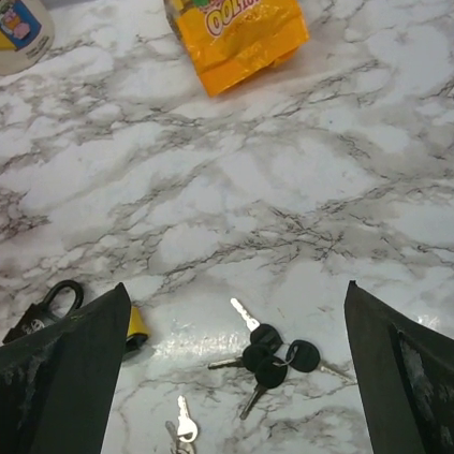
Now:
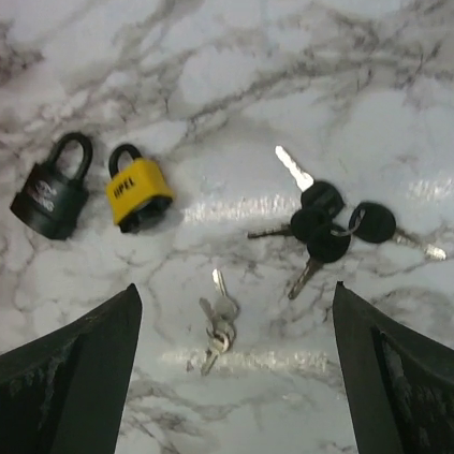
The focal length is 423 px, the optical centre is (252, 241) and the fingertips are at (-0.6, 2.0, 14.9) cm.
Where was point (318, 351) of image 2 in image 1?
out of view
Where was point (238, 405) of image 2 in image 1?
out of view
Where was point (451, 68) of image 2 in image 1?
[351, 248]
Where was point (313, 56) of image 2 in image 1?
[259, 235]
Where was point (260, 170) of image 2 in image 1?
[219, 315]
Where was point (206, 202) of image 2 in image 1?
[175, 339]
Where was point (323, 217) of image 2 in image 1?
[266, 351]
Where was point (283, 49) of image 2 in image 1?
[238, 229]
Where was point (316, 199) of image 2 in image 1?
[261, 337]
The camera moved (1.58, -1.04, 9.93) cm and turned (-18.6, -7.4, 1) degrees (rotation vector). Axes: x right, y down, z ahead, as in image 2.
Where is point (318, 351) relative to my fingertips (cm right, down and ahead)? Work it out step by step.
In image 1: out of view, so can't triangulate
Depth: about 29.5 cm
Right of the camera = (x - centre x) * depth / focal length = (318 - 252) * 29.5 / 423 = 4.6 cm
Down from the camera = (y - centre y) * depth / focal length = (351 - 241) * 29.5 / 423 = 7.7 cm
From the fingertips = (right, down, depth) - fingertips = (4.6, 7.7, 29.5) - (-0.6, 2.0, 14.9) = (5.2, 5.7, 14.6) cm
Between the fingers? no
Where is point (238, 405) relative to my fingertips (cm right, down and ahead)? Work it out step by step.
In image 1: out of view, so can't triangulate
Depth: about 31.7 cm
Right of the camera = (x - centre x) * depth / focal length = (238 - 252) * 31.7 / 423 = -1.0 cm
Down from the camera = (y - centre y) * depth / focal length = (405 - 241) * 31.7 / 423 = 12.3 cm
From the fingertips = (right, down, depth) - fingertips = (-1.0, 12.3, 31.7) - (-0.6, 2.0, 14.9) = (-0.4, 10.3, 16.8) cm
Between the fingers? no
